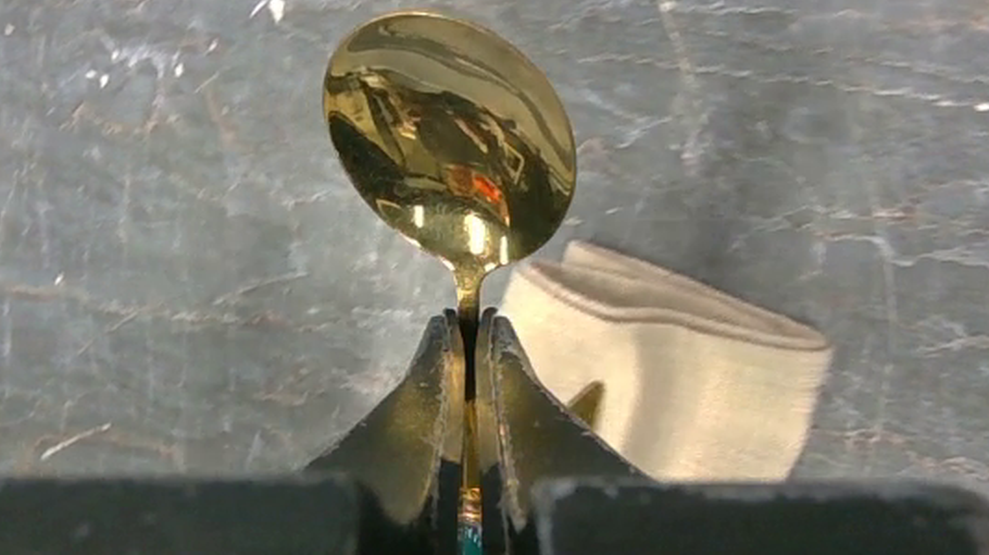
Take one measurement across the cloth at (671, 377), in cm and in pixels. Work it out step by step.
True size ≈ 8.7 cm
Opposite edges: (499, 309), (807, 432)
Apparent size = sqrt((807 - 499)^2 + (432 - 309)^2) = 332 px
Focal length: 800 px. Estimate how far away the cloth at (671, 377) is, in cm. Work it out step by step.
Depth = focal length * true size / apparent size = 800 * 8.7 / 332 = 21.0 cm
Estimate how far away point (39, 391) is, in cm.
29.5
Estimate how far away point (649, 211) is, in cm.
23.6
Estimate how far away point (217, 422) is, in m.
0.275
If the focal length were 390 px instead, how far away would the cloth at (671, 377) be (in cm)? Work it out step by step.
Depth = focal length * true size / apparent size = 390 * 8.7 / 332 = 10.2 cm
